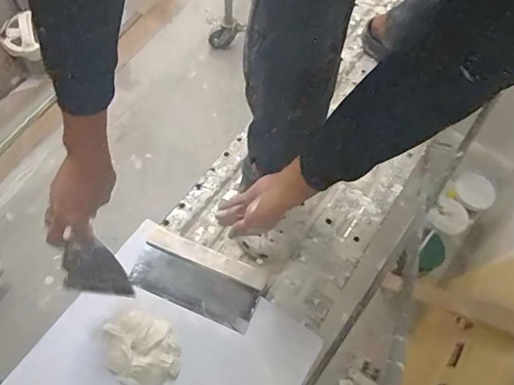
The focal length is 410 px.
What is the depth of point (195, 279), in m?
0.78
